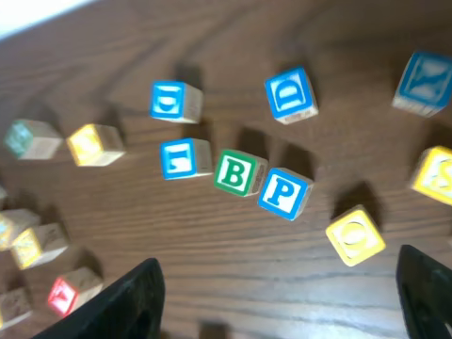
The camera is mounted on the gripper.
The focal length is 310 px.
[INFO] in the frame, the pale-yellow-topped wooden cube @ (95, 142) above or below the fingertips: above
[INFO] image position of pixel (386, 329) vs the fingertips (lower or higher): lower
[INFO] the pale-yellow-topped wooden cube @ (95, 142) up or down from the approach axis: down
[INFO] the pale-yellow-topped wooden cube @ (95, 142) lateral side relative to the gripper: left
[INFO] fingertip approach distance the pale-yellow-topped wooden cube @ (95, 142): 18.4 cm
